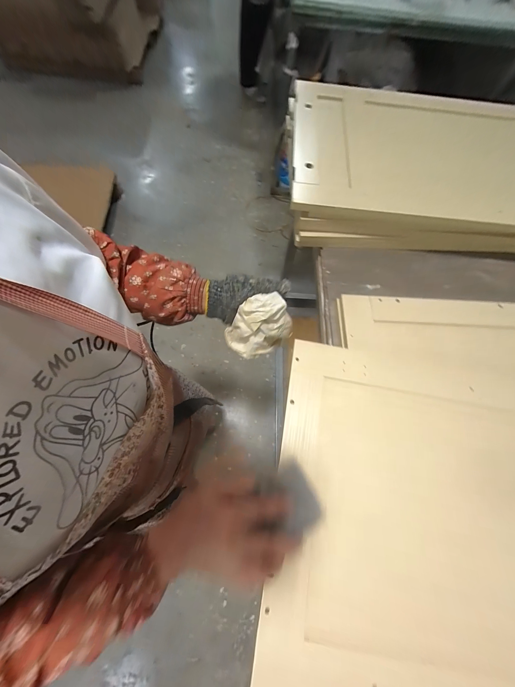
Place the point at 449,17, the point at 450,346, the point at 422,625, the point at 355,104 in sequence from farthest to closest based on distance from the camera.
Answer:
the point at 449,17 > the point at 355,104 > the point at 450,346 > the point at 422,625

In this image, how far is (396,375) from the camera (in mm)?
367

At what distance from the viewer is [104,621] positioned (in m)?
0.203

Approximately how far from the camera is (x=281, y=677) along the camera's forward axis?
9.56 inches

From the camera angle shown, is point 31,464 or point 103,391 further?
point 103,391

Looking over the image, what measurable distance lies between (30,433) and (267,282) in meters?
0.304

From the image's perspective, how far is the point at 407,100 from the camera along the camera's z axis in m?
0.522

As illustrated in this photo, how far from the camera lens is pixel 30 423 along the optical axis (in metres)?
0.168

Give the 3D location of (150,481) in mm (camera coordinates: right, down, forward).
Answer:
(-140, 180, 314)

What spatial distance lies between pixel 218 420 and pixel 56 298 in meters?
1.064

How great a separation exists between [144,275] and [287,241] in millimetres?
1307

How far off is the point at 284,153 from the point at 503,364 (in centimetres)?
173.6

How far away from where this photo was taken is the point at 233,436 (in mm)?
1142

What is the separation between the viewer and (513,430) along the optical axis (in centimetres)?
33.9

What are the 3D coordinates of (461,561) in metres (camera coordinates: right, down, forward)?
(0.245, 0.261, 0.289)

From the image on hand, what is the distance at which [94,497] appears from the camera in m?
0.198

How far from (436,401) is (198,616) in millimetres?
1187

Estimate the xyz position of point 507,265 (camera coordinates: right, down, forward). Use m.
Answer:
(0.511, -0.160, 0.493)

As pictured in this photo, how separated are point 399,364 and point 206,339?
105.1 cm

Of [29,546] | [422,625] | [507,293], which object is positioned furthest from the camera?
[507,293]

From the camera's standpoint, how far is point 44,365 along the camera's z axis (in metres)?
0.178

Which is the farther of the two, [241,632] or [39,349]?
[241,632]

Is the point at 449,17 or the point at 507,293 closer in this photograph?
the point at 507,293
